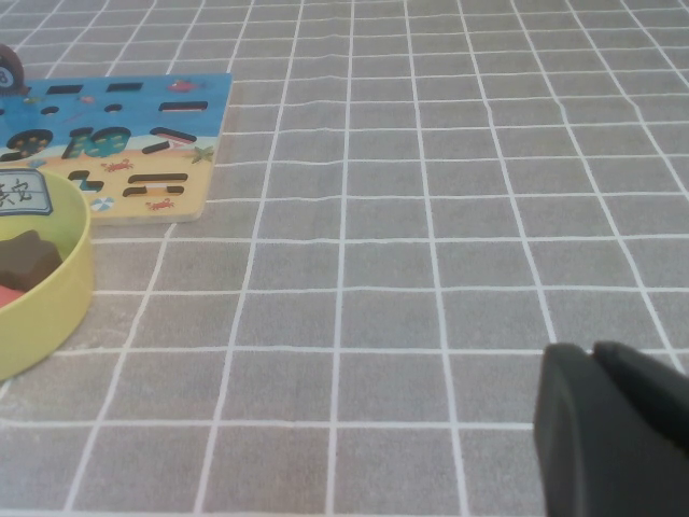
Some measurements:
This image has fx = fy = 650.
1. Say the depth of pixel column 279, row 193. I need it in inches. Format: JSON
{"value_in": 15}
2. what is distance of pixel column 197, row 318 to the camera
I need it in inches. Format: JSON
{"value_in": 12}
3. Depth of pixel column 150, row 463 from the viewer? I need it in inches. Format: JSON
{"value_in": 10}
